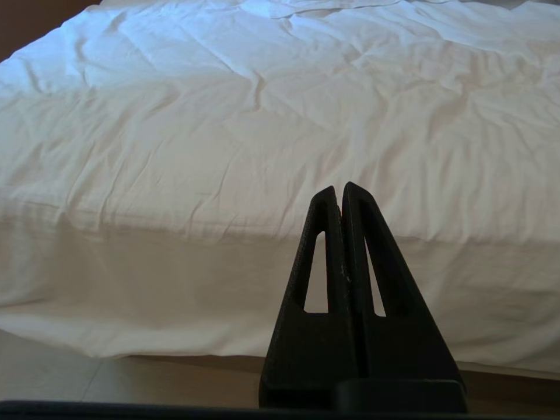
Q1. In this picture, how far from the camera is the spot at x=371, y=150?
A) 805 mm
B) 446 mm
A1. B

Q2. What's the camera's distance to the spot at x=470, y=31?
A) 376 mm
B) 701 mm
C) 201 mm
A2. B

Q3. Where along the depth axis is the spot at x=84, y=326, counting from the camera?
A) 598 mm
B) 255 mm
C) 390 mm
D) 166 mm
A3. A

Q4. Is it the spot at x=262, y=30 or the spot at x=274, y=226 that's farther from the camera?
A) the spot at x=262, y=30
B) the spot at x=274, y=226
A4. A

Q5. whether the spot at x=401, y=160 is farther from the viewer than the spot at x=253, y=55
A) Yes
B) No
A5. B

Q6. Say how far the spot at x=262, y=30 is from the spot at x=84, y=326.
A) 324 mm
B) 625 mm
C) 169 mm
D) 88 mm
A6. B

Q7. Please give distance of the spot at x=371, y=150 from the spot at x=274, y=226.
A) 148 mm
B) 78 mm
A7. A

